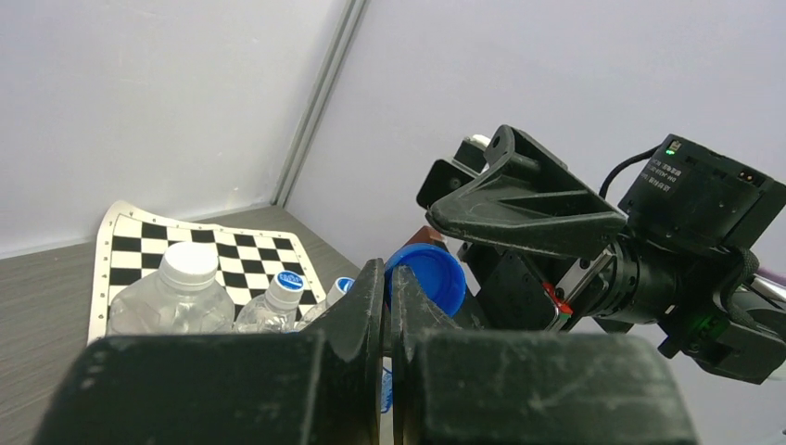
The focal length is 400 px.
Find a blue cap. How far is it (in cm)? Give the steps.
Pixel: (435, 266)
Endpoints: (387, 260), (465, 289)
Span in the image = sqrt((465 - 387)**2 + (289 - 260)**2) = 83 px
Real span ~ 3.0 cm
Depth = focal length * real span / span in the image = 400 * 3.0 / 83 = 14.5 cm
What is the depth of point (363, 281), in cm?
12.4
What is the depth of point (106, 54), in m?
0.48
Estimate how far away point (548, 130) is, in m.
0.65
